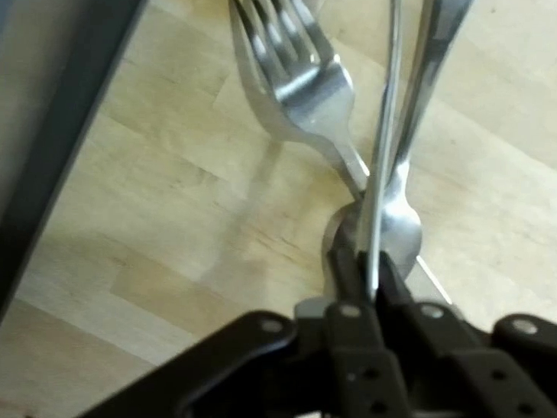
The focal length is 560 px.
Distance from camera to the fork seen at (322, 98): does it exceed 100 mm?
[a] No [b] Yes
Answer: b
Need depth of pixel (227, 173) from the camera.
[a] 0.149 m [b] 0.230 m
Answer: b
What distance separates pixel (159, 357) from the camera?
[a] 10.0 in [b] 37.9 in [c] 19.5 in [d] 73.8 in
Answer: a
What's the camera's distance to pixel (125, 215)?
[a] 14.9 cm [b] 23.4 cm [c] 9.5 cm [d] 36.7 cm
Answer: b
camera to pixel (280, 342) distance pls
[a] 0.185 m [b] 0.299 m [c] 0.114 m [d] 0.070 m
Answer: c
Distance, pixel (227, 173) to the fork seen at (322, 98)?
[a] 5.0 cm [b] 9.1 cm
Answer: a
